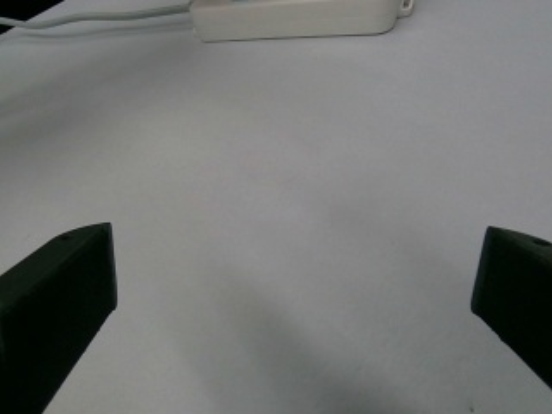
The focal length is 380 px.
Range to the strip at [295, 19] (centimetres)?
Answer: About 28 centimetres.
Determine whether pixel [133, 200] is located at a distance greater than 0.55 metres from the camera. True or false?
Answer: false
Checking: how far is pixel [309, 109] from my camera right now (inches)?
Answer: Somewhere near 9 inches.
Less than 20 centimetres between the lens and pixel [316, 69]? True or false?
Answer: false
